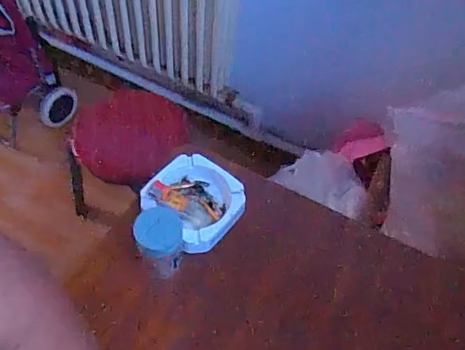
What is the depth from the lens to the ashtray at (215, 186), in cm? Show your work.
Edge pixels: (163, 167), (228, 231)
True span parallel to the image plane ≈ 11.0 cm
Span in pixels = √((228 − 163)² + (231 − 167)²) = 91 px
Focal length ≈ 460 px
Distance = focal length × true span ÷ span in pixels = 460 × 11.0 ÷ 91 = 55.6 cm
